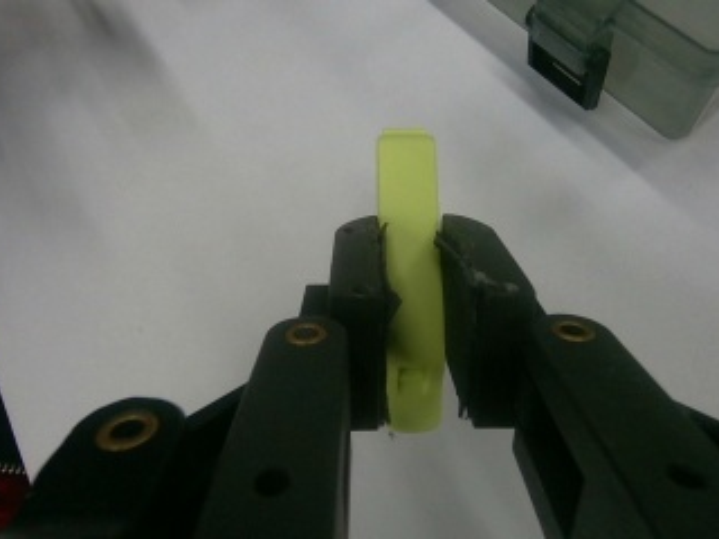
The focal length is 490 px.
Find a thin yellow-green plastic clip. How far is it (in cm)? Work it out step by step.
Pixel: (412, 241)
Edges: (407, 130), (415, 431)
Span in the image = √((415 − 407)² + (431 − 130)²) = 301 px
Real span ≈ 5.6 cm
Depth = focal length × real span ÷ span in the image = 490 × 5.6 ÷ 301 = 9.1 cm
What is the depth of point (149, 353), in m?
0.181
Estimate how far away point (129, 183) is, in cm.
20.6
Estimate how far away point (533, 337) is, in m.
0.071
